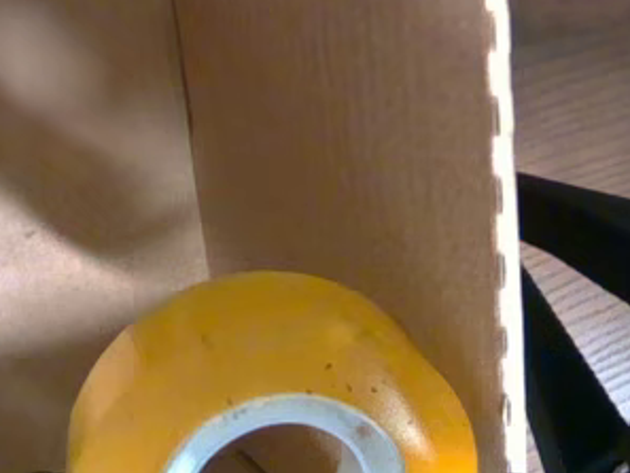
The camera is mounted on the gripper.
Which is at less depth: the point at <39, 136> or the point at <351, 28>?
the point at <351, 28>
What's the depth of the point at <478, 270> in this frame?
0.100 m
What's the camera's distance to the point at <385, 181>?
0.113 m
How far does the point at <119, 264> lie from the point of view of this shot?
0.166 m
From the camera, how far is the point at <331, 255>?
0.131 m
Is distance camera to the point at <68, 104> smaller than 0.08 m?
nope
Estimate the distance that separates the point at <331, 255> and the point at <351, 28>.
0.042 m
